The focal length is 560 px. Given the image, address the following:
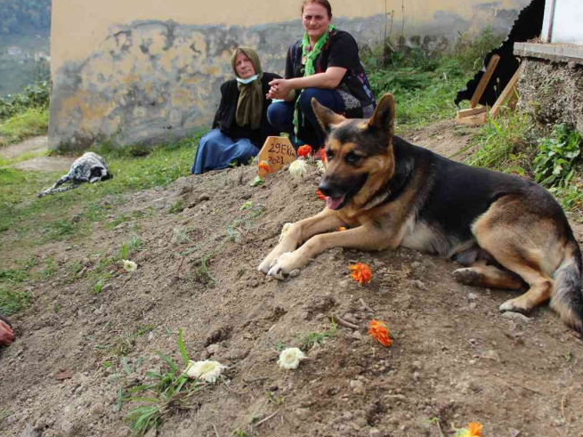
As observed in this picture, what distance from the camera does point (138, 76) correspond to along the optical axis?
36.1ft

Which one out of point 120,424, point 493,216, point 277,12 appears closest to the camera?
point 120,424

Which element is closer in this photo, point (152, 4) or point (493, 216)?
point (493, 216)

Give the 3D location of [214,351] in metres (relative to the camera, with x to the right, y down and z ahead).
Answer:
(-0.43, 0.73, 3.06)

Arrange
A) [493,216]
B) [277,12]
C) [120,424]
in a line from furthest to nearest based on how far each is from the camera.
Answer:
1. [277,12]
2. [493,216]
3. [120,424]

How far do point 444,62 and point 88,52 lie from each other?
22.5 feet

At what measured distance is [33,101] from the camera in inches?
723

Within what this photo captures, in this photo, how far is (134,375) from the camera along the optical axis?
3.08m

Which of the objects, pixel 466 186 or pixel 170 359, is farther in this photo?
pixel 466 186

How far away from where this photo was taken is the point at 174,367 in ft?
9.68

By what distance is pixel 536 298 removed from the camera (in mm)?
3232

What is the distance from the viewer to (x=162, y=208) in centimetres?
613

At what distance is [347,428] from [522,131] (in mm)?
3695

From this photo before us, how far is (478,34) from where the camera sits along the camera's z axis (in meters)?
10.5

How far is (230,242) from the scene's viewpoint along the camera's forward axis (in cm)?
429

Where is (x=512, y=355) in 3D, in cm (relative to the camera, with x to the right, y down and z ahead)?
(111, 69, 290)

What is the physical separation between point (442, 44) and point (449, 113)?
11.3ft

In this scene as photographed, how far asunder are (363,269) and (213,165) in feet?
14.8

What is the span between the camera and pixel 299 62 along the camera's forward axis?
591 centimetres

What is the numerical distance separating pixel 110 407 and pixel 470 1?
1002 centimetres

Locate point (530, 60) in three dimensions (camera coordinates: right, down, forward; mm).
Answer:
(2197, -1460, 5307)

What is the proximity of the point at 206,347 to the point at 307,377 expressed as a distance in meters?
0.72
